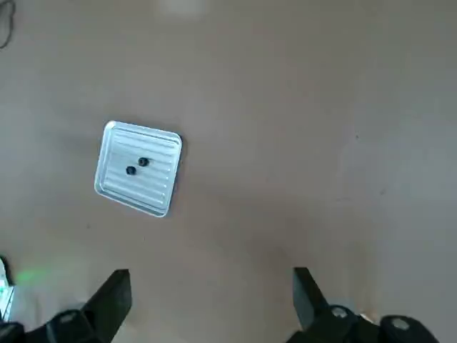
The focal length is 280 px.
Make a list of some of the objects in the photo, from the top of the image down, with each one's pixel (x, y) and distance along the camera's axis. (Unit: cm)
1. small black round object: [143, 161], 66.6 cm
2. clear plastic tray: [137, 166], 68.6 cm
3. small black round object: [130, 170], 68.7 cm

